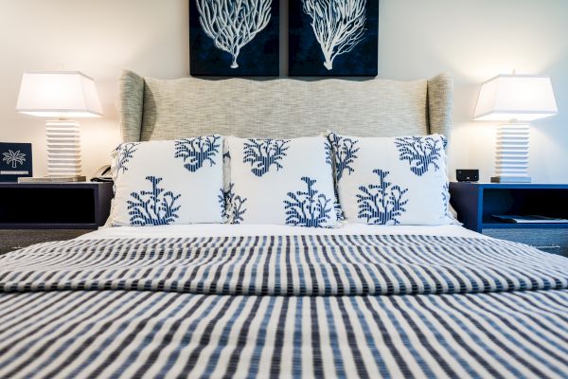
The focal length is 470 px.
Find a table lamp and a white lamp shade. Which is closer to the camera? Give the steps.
Table lamp: pixel (517, 117), depth ≈ 309.5 cm
White lamp shade: pixel (59, 95), depth ≈ 278.1 cm
Compare the depths: 278.1 < 309.5
Closer to the camera: white lamp shade
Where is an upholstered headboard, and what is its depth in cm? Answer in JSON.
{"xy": [282, 108], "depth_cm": 296.5}
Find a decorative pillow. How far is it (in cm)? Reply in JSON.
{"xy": [392, 179], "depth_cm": 244.4}
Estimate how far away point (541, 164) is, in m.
3.309
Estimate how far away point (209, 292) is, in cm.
137.7
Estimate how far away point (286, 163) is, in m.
2.445
